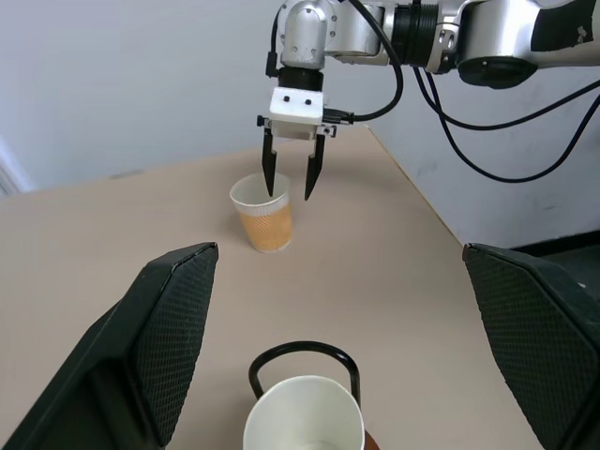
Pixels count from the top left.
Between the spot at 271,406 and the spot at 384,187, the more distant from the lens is the spot at 384,187.
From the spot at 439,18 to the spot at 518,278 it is 0.36 m.
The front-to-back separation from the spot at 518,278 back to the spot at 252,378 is 0.15 m.
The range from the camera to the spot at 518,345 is 0.08 m.
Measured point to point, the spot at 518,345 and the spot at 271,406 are 0.19 m apart.
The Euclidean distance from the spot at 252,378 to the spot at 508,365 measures 0.18 m.
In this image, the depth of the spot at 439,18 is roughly 0.35 m.
